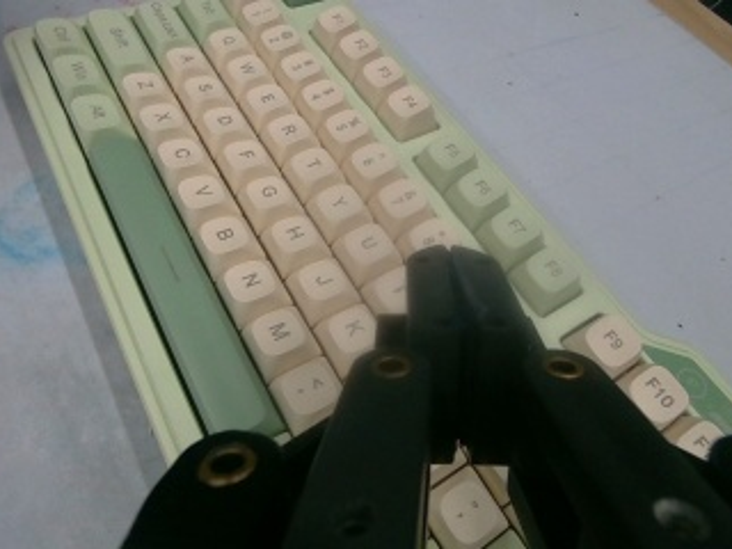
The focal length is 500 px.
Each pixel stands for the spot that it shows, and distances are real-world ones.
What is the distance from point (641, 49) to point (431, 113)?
0.212m

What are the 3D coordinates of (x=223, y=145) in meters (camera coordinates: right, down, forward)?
(-0.050, -0.046, 0.181)

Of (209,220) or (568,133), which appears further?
(568,133)

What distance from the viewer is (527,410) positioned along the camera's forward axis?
0.227 ft

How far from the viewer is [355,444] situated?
0.192ft

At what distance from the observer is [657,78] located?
291 mm

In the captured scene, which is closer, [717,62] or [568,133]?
[568,133]

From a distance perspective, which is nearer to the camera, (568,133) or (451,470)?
(451,470)

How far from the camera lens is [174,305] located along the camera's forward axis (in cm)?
14.6

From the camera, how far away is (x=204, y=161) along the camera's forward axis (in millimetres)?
175

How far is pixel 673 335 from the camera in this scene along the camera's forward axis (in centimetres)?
19.2

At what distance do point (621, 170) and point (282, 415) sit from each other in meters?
0.206

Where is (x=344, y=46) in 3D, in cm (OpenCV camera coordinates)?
(-0.8, -9.4, 20.5)

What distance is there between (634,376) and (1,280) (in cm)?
20.4

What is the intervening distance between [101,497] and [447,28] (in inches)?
11.06

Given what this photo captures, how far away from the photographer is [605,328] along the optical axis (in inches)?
5.69

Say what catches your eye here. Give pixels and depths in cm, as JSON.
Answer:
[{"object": "cream letter keys", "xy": [268, 207], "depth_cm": 16.5}]

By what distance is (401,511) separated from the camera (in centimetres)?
5.0
